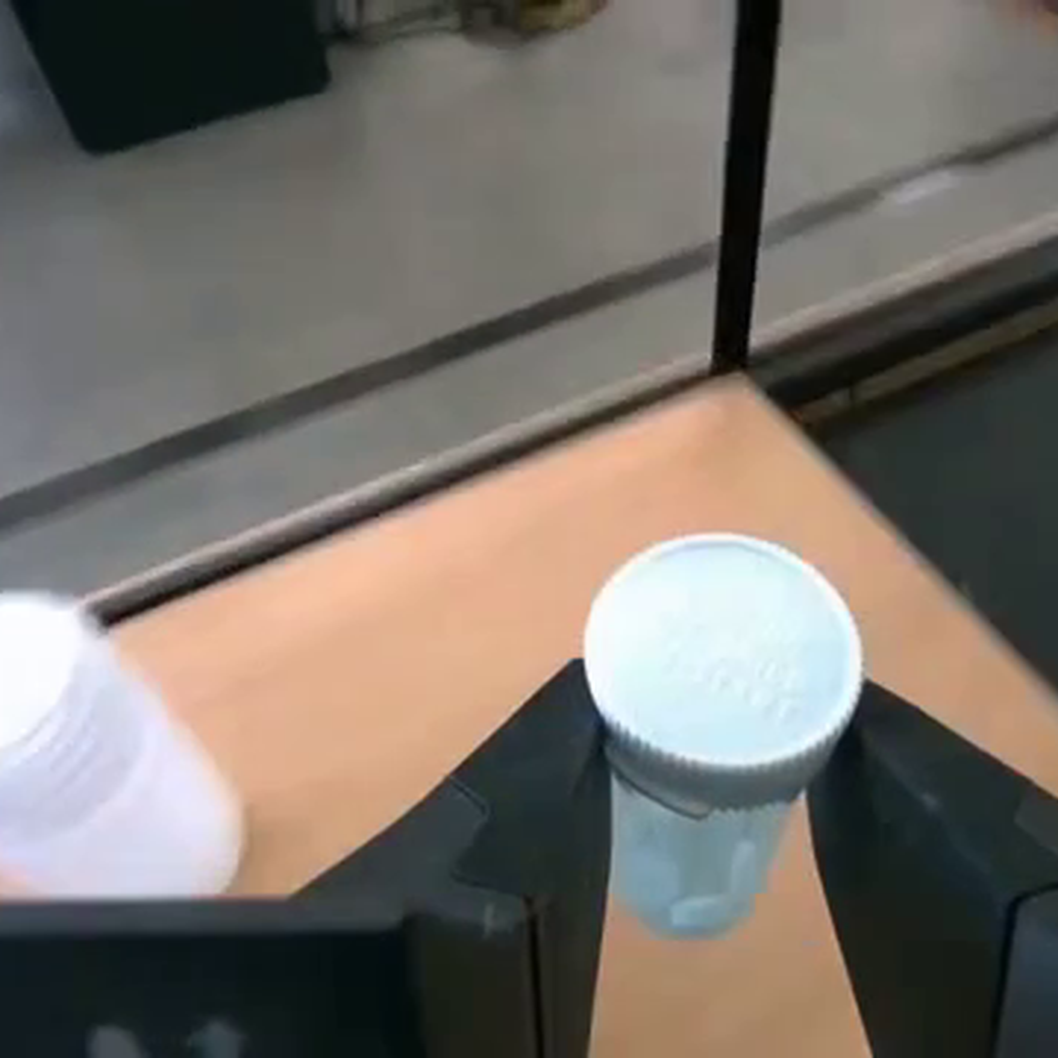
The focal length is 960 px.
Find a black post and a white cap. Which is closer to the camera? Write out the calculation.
Black post: pixel (736, 218), depth ≈ 22.1 cm
White cap: pixel (721, 650), depth ≈ 9.3 cm
Comparison: 9.3 < 22.1
Answer: white cap
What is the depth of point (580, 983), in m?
0.079
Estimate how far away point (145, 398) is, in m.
1.609
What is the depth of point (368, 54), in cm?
240.4
